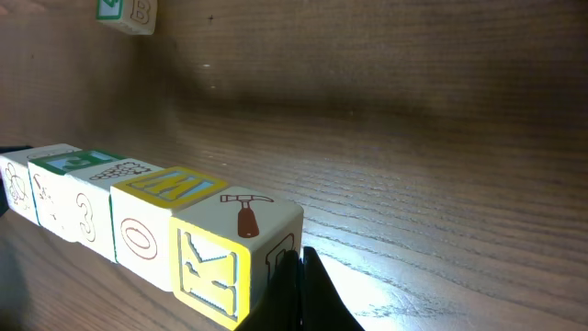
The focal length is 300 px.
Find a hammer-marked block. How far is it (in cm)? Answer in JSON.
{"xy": [233, 233], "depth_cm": 8.5}
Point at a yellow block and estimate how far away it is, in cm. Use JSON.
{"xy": [213, 279], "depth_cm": 8.7}
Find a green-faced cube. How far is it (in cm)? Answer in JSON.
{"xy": [130, 15], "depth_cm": 21.9}
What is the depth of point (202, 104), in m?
0.23
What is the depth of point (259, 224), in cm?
9.1
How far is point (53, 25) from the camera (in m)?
0.30
